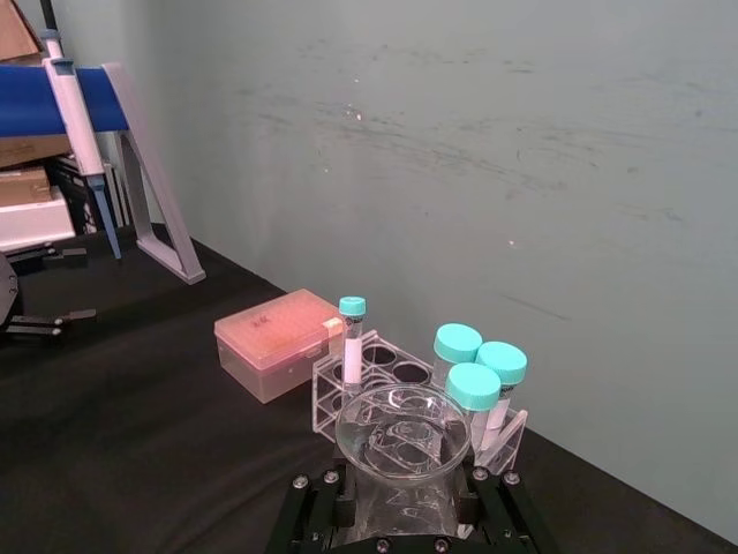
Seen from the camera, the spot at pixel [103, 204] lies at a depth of 53 cm.
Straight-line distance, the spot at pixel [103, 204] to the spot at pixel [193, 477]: 34 cm.
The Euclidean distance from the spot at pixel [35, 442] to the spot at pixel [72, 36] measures 168 cm.
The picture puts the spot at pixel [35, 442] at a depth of 38 cm.
